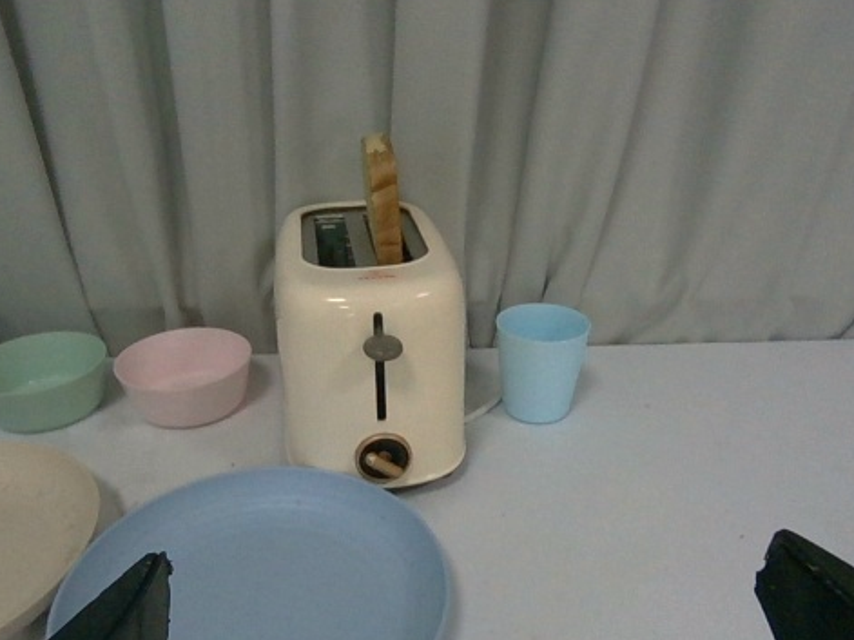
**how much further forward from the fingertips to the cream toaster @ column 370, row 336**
About 13.4 in, forward only.

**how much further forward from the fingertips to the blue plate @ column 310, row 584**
About 10.1 in, forward only.

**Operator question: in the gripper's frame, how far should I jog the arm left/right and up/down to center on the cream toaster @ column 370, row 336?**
Move the gripper 0.5 in to the left and 5.0 in down.

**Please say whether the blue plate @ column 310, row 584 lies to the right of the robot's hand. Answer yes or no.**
No

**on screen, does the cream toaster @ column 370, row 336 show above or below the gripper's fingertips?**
The cream toaster @ column 370, row 336 appears above the gripper's fingertips in the image.

